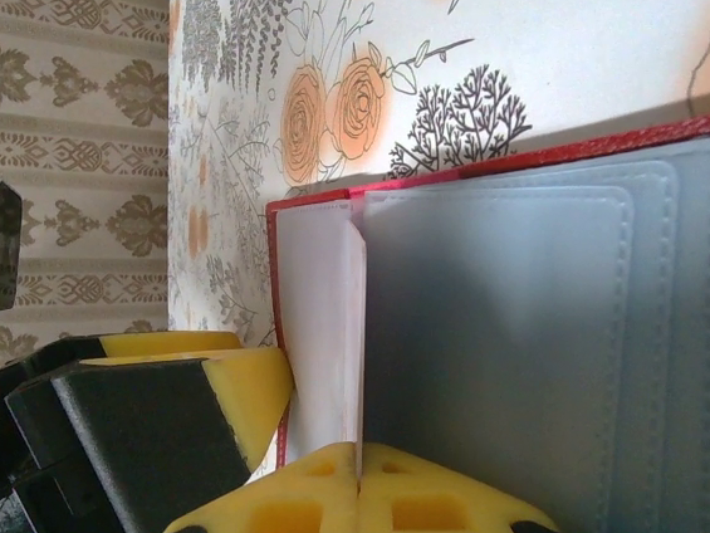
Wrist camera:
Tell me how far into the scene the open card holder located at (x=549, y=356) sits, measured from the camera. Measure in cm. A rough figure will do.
7 cm

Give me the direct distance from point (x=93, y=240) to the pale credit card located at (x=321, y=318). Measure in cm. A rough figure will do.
48 cm

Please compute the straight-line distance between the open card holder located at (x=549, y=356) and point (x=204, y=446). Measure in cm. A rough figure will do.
10 cm

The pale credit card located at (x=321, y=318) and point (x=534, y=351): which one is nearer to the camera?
point (x=534, y=351)

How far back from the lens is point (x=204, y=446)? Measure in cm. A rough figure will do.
13 cm

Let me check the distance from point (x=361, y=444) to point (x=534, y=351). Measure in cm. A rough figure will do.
3 cm

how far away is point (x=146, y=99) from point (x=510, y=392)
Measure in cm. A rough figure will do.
55 cm

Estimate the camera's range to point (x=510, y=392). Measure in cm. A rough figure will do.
8 cm

